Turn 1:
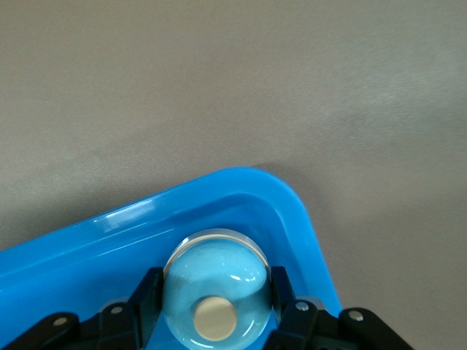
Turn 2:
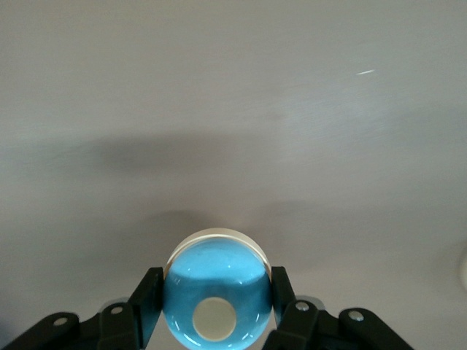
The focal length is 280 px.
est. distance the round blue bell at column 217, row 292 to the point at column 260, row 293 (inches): 0.9
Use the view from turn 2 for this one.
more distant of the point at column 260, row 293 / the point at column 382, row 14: point at column 382, row 14
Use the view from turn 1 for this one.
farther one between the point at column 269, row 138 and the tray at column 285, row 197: point at column 269, row 138
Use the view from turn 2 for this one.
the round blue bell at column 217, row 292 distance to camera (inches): 5.3
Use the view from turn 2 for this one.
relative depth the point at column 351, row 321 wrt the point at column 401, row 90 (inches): -5.0
